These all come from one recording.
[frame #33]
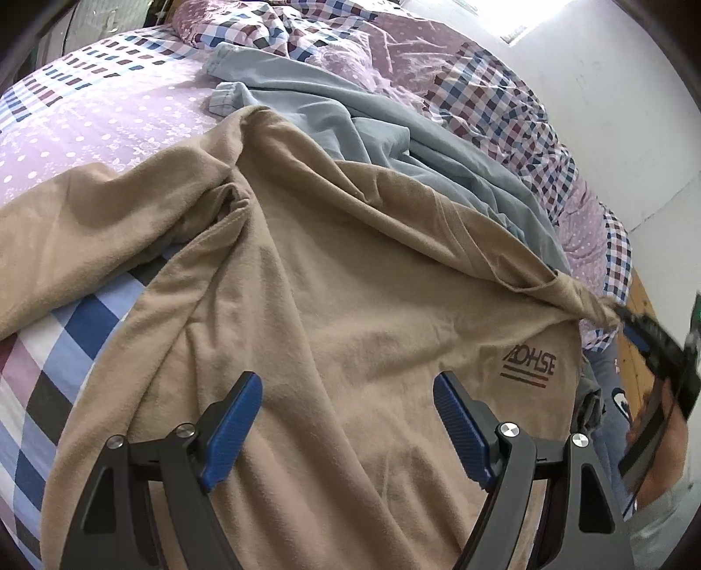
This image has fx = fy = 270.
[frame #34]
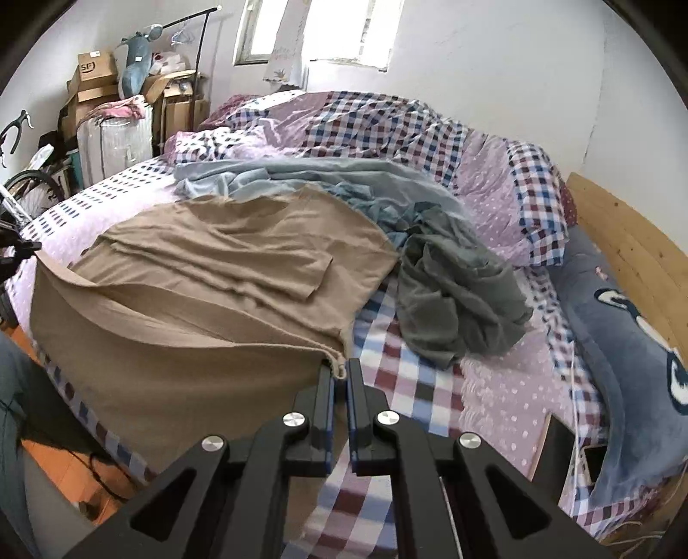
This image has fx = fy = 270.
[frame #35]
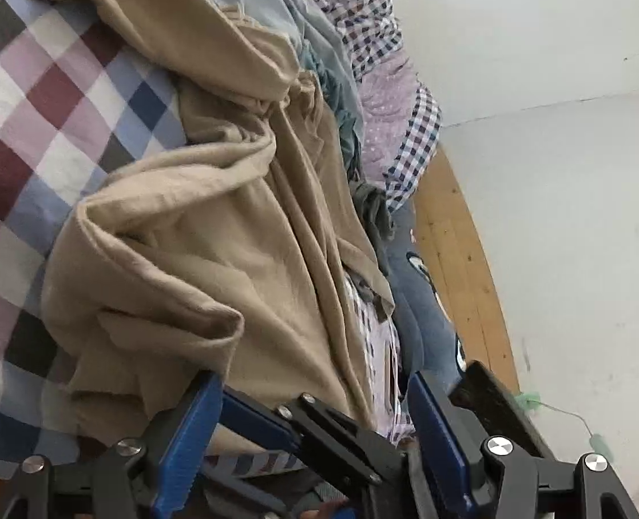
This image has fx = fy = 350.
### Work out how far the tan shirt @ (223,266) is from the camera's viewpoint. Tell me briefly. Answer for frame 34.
About 354 mm.

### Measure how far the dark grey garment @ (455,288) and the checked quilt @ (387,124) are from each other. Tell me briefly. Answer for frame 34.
746 mm or so.

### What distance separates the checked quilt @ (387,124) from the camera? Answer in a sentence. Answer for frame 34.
Its depth is about 794 mm.

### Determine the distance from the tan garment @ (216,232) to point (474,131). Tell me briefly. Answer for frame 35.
roughly 1861 mm

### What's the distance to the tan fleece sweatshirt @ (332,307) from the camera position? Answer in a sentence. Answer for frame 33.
It's roughly 183 mm from the lens.

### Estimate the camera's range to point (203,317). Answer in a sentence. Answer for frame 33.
It's about 122 mm away.

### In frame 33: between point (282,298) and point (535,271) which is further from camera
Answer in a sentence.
Point (535,271) is further away.

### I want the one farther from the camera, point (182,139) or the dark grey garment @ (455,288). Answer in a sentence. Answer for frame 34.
It would be point (182,139).

